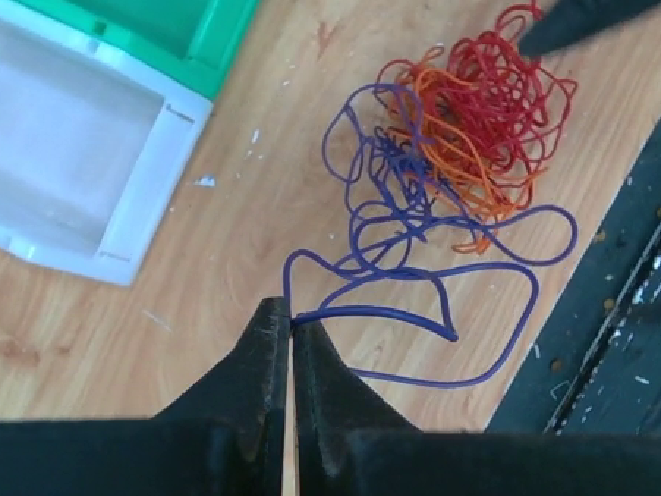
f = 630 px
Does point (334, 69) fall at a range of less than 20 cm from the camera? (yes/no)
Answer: no
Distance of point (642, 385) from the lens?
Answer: Looks like 39.3 cm.
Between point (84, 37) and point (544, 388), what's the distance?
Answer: About 33.7 cm apart.
